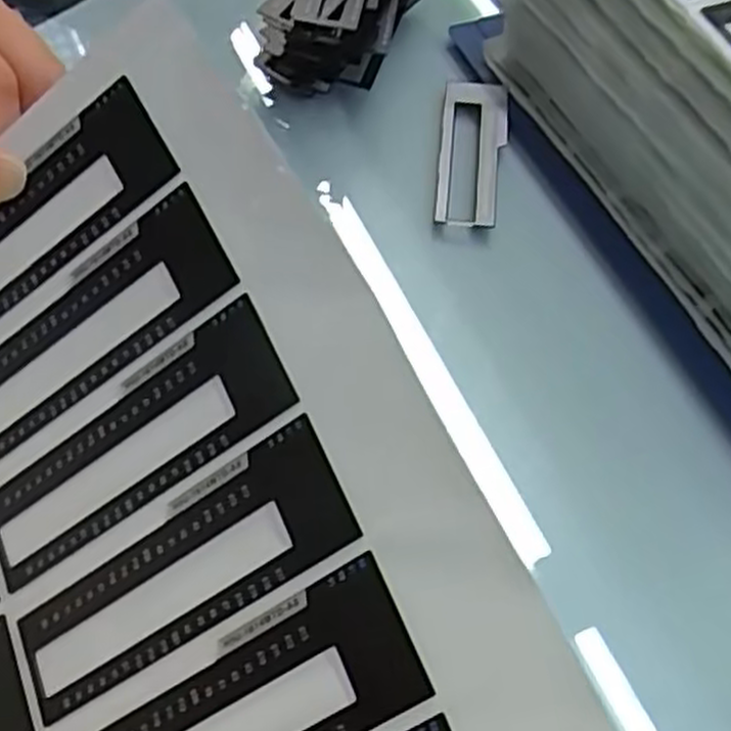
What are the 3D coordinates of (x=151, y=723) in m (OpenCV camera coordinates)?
(-0.045, 0.075, 0.169)

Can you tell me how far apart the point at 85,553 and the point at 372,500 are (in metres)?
0.073

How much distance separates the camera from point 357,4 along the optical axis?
334mm

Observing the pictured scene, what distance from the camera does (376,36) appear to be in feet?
1.132

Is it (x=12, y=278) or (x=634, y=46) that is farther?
(x=634, y=46)

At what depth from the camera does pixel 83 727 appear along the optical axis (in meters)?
0.176

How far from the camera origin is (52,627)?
0.187 meters

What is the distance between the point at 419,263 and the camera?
0.348 m

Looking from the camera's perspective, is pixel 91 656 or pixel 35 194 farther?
pixel 35 194

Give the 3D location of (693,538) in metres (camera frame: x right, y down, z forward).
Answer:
(0.123, 0.065, 0.303)

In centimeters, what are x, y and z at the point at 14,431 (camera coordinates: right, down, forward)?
(-8.7, 1.7, 20.3)

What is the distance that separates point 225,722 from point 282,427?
0.198 ft

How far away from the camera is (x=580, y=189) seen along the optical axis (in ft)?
1.138

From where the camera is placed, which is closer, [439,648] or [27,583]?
[439,648]

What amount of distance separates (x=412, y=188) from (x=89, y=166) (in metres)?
0.174

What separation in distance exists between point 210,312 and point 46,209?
5.4 cm

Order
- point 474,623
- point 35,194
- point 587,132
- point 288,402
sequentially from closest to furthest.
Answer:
1. point 474,623
2. point 288,402
3. point 35,194
4. point 587,132

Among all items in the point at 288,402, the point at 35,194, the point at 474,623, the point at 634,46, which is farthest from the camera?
the point at 634,46

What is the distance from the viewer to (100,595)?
0.183 metres

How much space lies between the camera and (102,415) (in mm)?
192

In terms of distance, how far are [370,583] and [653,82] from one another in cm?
24.2

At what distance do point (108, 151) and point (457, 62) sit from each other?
0.245 m

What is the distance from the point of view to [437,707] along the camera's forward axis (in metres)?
0.145
